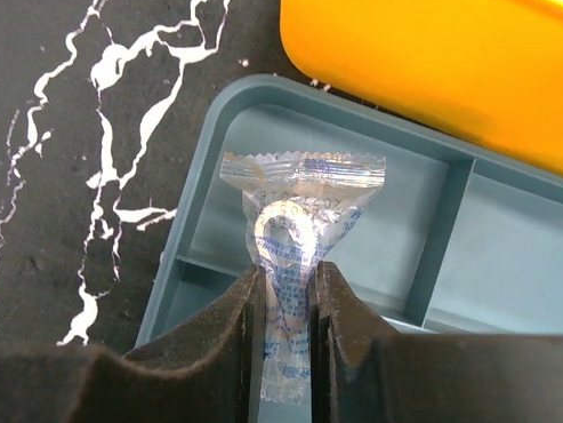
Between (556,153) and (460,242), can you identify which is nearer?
(556,153)

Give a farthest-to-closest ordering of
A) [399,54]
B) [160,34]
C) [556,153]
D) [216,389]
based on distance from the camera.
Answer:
1. [160,34]
2. [556,153]
3. [399,54]
4. [216,389]

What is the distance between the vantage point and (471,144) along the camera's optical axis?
0.180m

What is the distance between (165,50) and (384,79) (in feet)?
0.325

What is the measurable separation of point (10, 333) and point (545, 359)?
221 millimetres

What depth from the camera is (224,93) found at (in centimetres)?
17.4

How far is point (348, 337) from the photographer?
0.266 ft

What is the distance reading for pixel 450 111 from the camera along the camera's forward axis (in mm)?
165

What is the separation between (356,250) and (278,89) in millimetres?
79

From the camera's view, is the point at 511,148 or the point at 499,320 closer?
the point at 511,148

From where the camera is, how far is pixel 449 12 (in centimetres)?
9.9

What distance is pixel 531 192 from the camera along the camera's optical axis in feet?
0.670

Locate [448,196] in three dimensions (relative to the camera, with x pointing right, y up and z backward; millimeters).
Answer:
(75, 7, -197)

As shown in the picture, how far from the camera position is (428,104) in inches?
6.57

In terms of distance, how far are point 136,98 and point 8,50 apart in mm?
56

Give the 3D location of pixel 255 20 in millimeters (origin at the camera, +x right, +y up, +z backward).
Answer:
(-11, 85, -201)

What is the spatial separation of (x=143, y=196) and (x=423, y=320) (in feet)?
0.436

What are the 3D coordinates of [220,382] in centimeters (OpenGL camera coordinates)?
(-0.7, -2.1, -5.5)

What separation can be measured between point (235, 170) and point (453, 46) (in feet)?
0.238

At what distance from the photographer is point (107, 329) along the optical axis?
0.202m

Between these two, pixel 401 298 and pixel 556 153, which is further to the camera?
pixel 401 298

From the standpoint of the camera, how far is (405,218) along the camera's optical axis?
203mm

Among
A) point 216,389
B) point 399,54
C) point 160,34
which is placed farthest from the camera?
point 160,34
